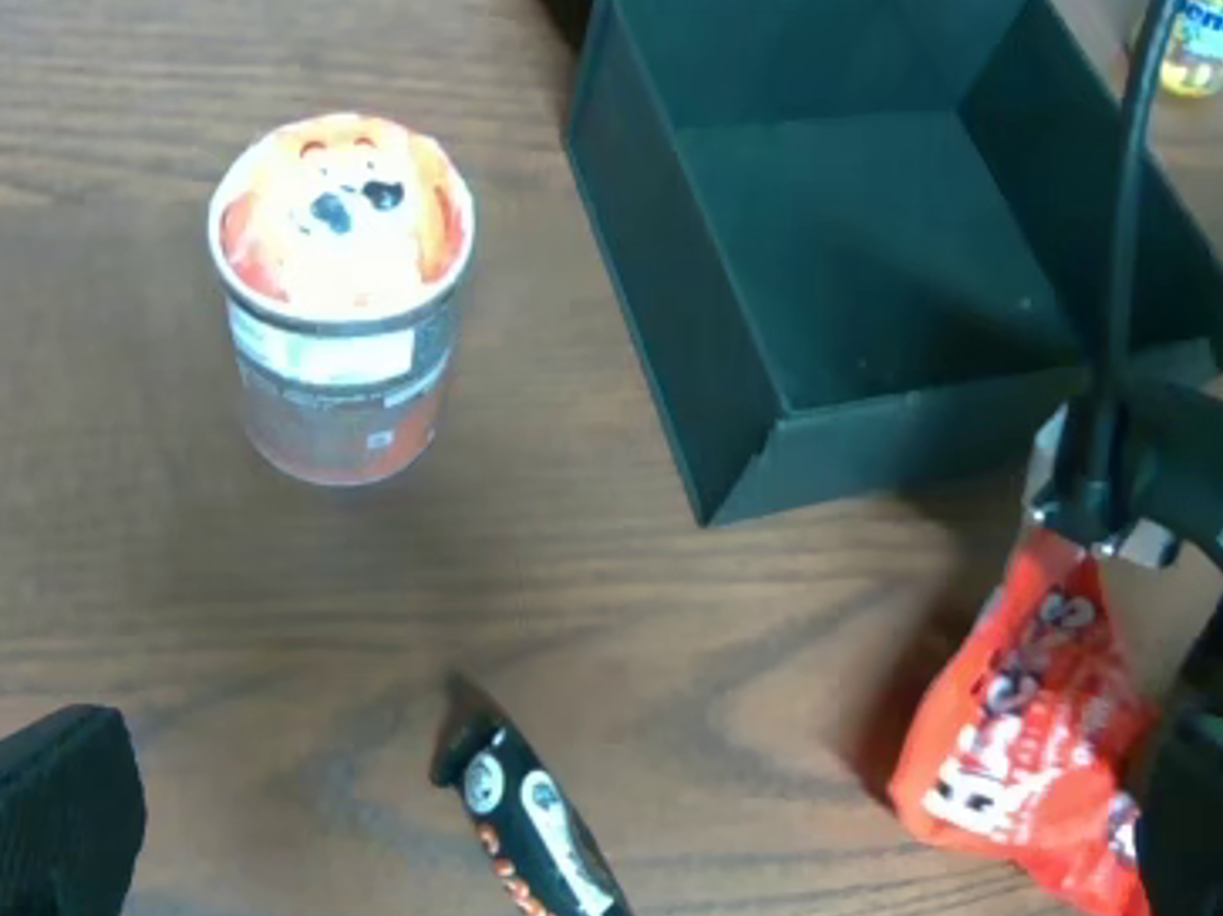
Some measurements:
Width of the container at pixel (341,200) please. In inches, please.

2.3 in

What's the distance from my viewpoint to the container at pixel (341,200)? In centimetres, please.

30.0 cm

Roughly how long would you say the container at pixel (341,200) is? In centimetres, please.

11.6 cm

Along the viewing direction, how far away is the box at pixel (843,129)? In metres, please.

0.495 m

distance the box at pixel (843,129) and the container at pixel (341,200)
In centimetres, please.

27.0 cm

